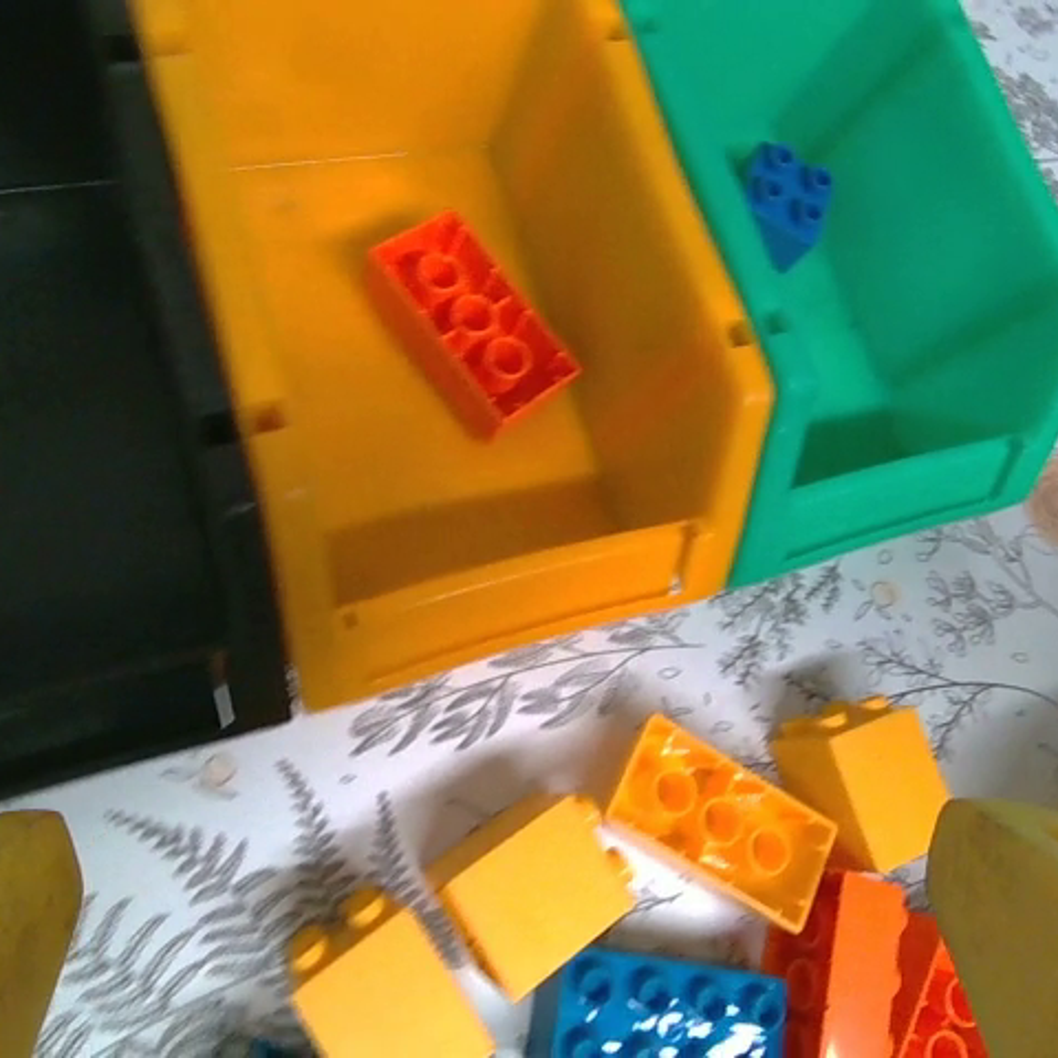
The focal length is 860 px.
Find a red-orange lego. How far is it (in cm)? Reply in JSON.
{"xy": [472, 320], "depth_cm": 25.6}
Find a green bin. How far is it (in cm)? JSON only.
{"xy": [920, 331], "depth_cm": 29.2}
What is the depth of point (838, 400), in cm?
30.5
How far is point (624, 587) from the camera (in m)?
0.228
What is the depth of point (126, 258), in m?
0.249
